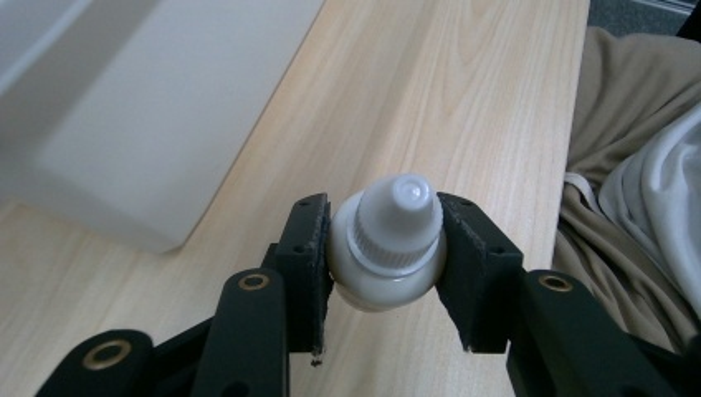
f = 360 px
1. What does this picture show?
It shows a black gripper holding a small white capped bottle over a light wooden table.
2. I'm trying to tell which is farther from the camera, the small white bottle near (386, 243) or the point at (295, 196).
the point at (295, 196)
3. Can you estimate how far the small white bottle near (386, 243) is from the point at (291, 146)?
13.3 centimetres
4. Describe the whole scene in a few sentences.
A black two-fingered gripper holds a small white bottle with a ridged cap above a light wood-grain table. A large white or light grey object sits on the table at the upper left. At the right, past the table's edge, there is brown and light grey fabric that looks like someone's clothing.
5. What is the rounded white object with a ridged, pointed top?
It is a small white bottle with a cap.
